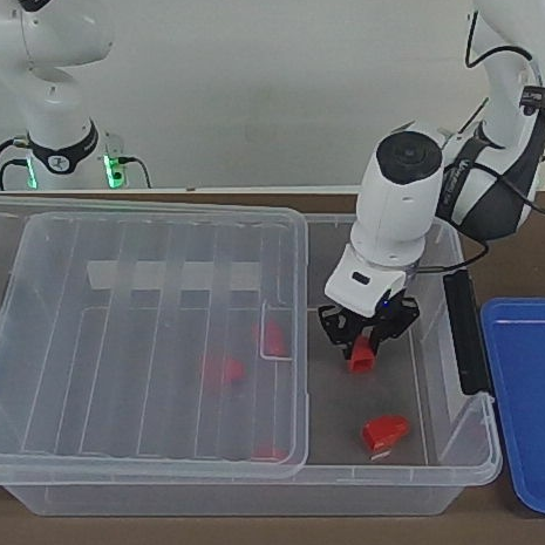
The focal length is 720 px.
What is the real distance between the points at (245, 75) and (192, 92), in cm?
14.2
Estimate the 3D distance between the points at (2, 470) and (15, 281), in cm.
25.5
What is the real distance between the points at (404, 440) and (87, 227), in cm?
50.8
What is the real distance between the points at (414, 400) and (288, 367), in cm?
26.2
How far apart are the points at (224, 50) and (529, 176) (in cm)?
112.9
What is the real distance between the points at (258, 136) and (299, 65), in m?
0.238
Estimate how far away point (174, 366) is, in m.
0.834
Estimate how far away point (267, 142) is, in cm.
194.6
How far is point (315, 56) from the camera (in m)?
1.743
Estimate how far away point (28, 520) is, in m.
0.900
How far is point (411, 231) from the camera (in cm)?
77.9
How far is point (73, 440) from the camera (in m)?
0.760
